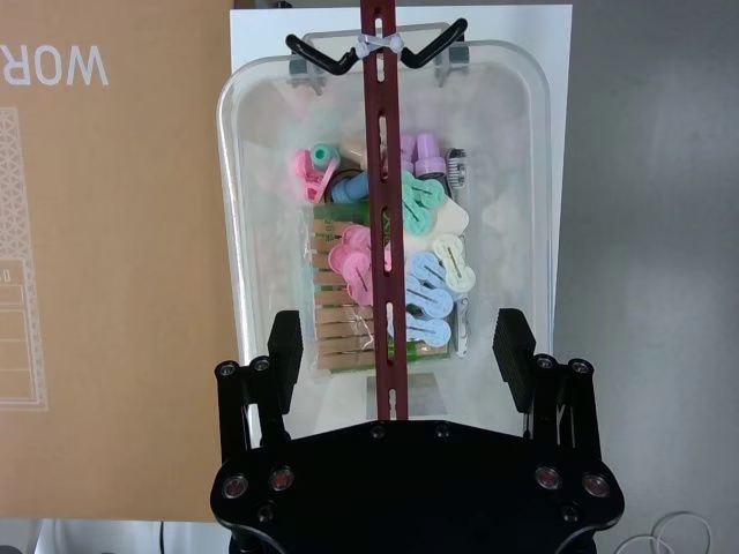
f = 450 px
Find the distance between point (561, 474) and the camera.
around 0.109 m
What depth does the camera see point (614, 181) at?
around 1.015 m
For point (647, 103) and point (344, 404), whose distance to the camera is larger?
point (647, 103)
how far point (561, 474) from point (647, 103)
around 1.130 m
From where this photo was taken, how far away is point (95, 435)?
around 0.506 m
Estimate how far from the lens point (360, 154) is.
around 0.403 m
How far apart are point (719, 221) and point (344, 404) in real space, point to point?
around 1.061 m
